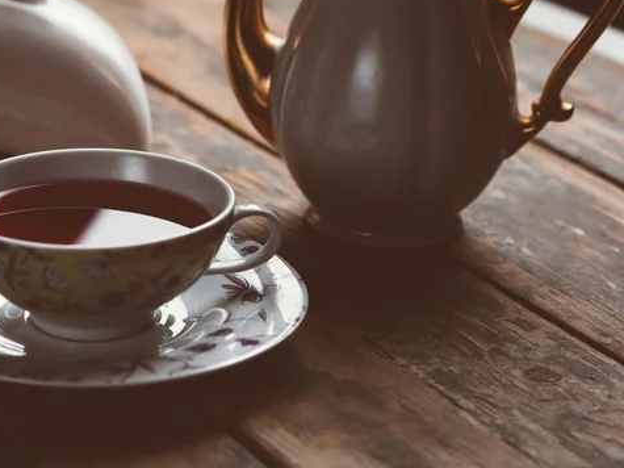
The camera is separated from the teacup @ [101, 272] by 57.5 cm.
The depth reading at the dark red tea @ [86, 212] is 62.9 cm.
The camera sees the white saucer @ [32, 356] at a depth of 58.4 cm.
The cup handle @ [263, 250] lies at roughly 63.3 cm from the camera.
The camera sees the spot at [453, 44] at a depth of 67.1 cm.
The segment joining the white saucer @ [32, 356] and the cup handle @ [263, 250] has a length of 9.8 cm.
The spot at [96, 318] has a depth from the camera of 59.1 cm.
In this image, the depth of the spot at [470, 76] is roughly 67.5 cm.
